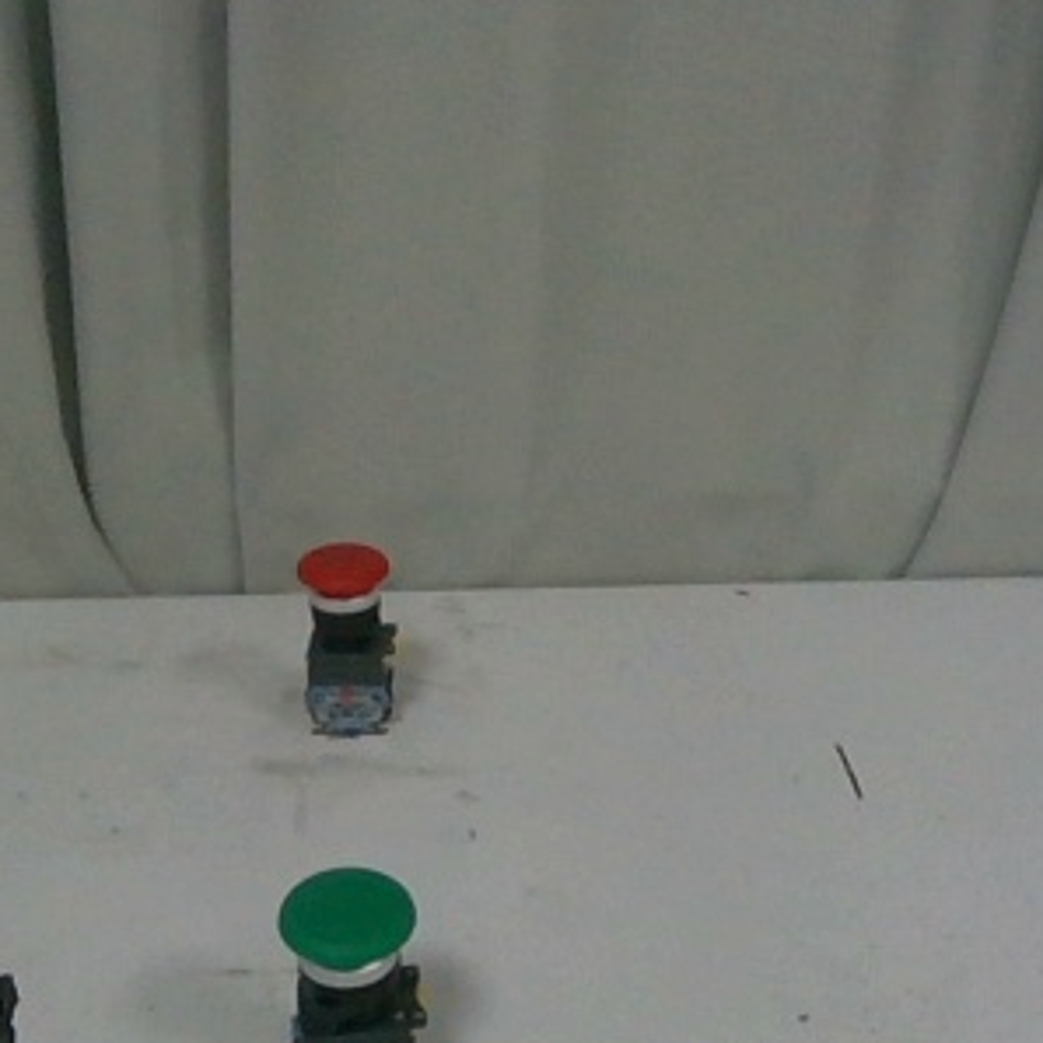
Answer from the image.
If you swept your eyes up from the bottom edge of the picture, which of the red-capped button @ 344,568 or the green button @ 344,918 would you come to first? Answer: the green button
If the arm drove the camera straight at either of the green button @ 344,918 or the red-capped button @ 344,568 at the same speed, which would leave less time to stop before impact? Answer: the green button
